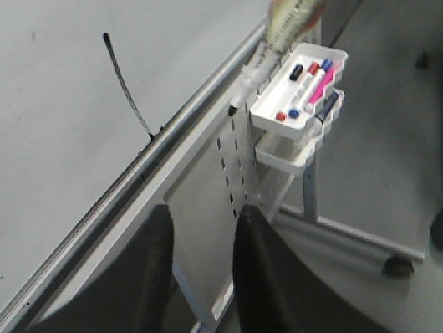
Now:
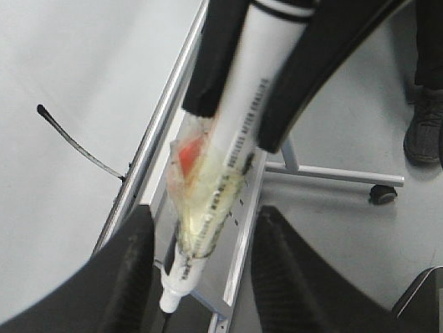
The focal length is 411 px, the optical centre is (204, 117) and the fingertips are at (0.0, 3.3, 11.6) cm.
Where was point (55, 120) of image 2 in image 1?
[114, 53]
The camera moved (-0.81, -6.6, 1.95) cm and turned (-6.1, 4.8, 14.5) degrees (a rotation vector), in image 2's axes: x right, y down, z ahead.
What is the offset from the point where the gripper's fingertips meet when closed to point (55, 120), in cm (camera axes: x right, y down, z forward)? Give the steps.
In image 1: (114, 53)
Lens distortion: small
Without the rotation = (114, 53) rotated by (6.1, -4.8, -14.5) degrees = (56, 36)
Disparity in y = 36 − 120 = -84 px
Pixels from centre = 36 − 117 = -81 px
Depth = (focal length × move down − pixels from centre × move ahead) ÷ disparity = (411 × (-6.6) − (-81) × 1.95) ÷ (-84) = (-2712.6 − (-157.95)) ÷ (-84) = -2554.65 ÷ (-84) = 30.4 cm
Right of the camera = (x − centre x) × depth ÷ focal length = (55 − 204) × 30.4 ÷ 411 = -11.0 cm
Down from the camera = (y − centre y) × depth ÷ focal length = (120 − 117) × 30.4 ÷ 411 = 0.2 cm
Offset = (right, down, depth) − fingertips = (-11.0, 0.2, 30.4) − (0.0, 3.3, 11.6) = (-11.0, -3.1, 18.8) cm
Between the fingers? no
